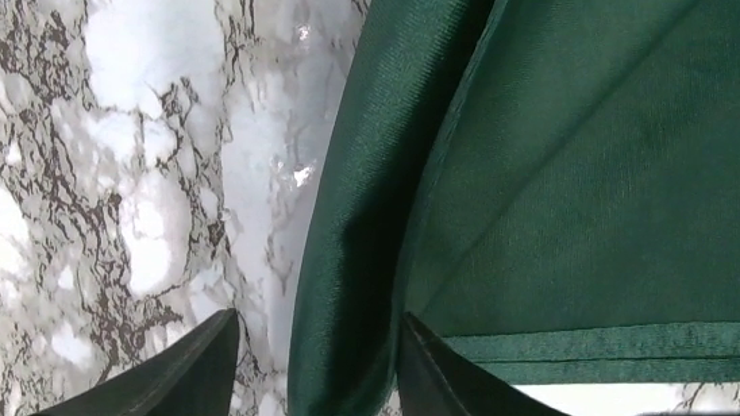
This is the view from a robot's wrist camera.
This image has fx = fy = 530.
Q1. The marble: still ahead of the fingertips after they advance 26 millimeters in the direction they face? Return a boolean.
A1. true

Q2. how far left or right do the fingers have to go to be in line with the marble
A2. 59 millimeters to the left, approximately.

